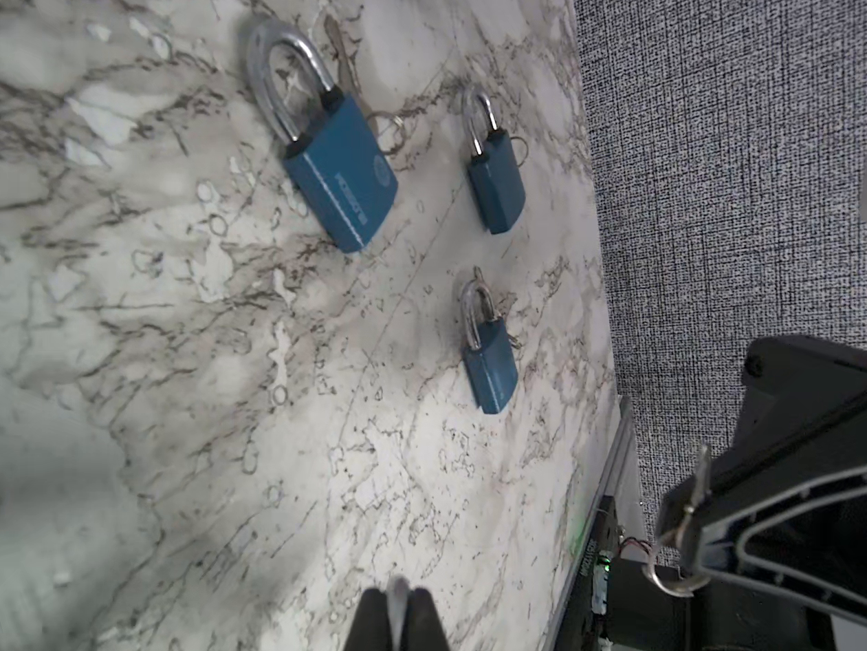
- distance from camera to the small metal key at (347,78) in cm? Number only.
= 16.9
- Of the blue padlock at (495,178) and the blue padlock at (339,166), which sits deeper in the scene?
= blue padlock at (495,178)
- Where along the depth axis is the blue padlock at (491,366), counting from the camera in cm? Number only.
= 23.0
